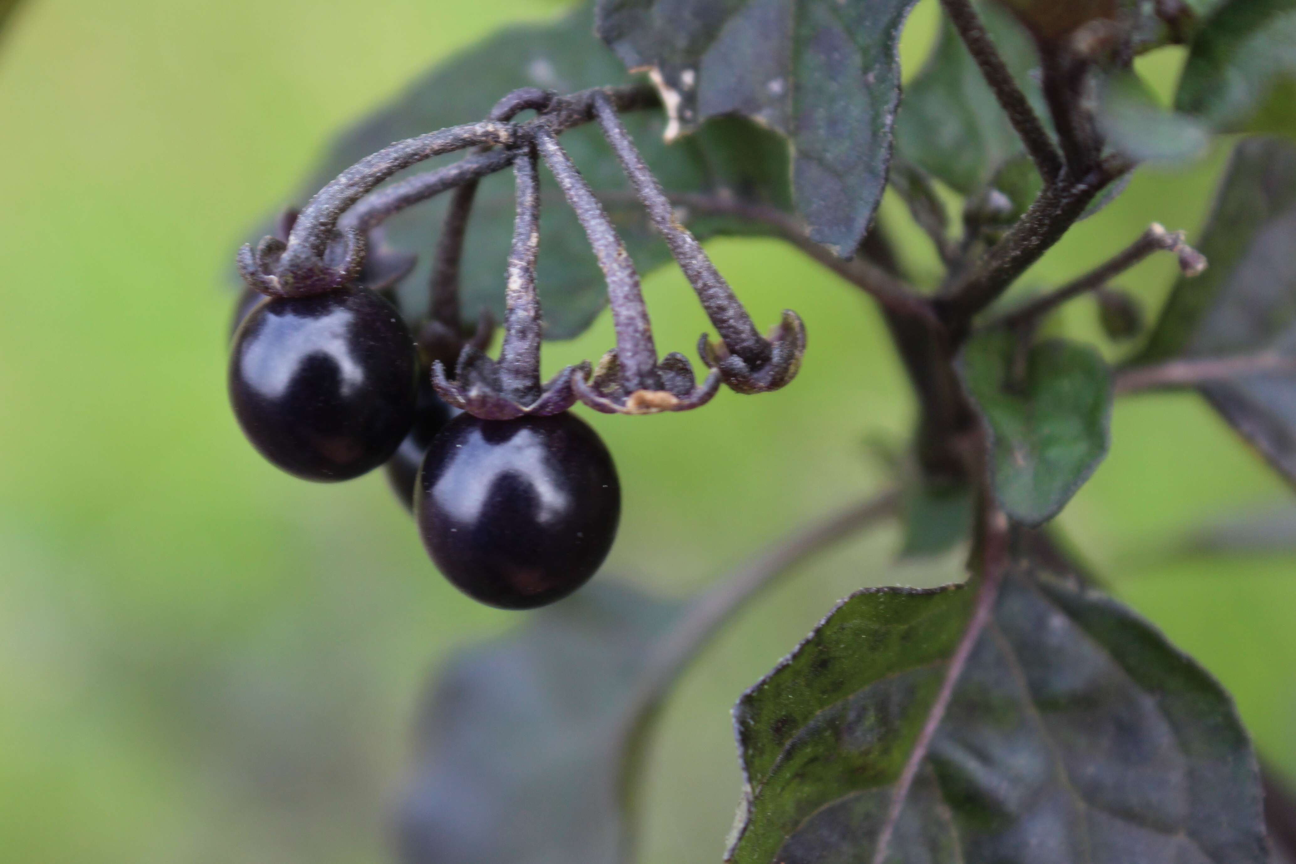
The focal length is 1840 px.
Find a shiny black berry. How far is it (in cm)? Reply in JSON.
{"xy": [519, 507], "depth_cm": 7.3}
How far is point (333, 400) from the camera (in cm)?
7.5
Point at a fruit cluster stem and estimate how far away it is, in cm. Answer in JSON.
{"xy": [684, 244], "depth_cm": 7.2}
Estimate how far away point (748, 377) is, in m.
0.07
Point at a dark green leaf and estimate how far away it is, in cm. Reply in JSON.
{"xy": [1038, 418], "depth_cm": 8.5}
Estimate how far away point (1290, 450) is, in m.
0.10
